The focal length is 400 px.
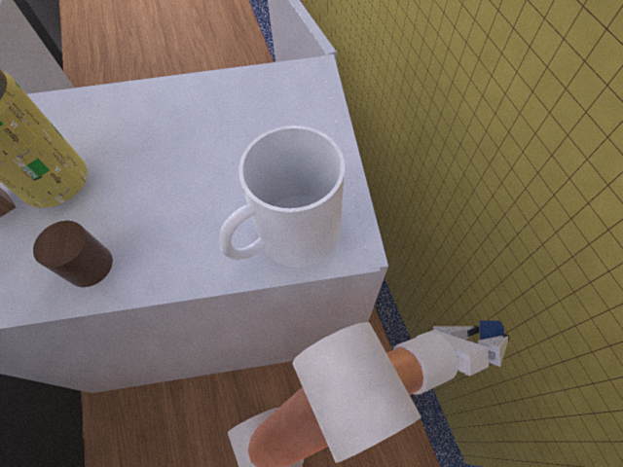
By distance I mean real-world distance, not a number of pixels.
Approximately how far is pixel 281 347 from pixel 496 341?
317 millimetres

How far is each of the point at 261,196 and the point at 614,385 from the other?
25.33 inches

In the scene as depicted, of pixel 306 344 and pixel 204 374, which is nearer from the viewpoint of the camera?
pixel 306 344

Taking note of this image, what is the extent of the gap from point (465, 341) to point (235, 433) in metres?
0.345

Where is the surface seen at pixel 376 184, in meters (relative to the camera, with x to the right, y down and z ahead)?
(0.241, -0.183, 1.507)

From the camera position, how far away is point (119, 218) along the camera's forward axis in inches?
16.40

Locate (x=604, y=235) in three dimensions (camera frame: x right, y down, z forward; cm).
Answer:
(41.3, 0.3, 57.1)

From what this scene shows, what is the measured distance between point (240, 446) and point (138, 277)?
284 mm

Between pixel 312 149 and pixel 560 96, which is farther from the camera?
pixel 560 96

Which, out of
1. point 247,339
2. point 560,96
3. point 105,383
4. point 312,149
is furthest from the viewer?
point 105,383

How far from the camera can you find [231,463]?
0.644 m

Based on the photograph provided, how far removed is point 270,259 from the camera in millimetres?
390

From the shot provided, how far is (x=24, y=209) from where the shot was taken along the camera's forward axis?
42.5 centimetres

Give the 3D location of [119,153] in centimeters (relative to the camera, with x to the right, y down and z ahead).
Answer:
(-21.7, -9.0, 45.6)

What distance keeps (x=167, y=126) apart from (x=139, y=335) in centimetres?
23.9

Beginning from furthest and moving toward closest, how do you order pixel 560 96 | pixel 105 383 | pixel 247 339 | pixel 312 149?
1. pixel 105 383
2. pixel 560 96
3. pixel 247 339
4. pixel 312 149

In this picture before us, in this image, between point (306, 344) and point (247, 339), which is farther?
point (306, 344)

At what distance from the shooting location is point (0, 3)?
591 mm

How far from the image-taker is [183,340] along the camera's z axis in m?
0.490

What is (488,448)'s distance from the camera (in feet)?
3.959

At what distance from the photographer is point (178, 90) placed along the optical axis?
1.633 feet

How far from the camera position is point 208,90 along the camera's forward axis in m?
0.496

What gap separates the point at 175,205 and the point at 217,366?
1.114 ft
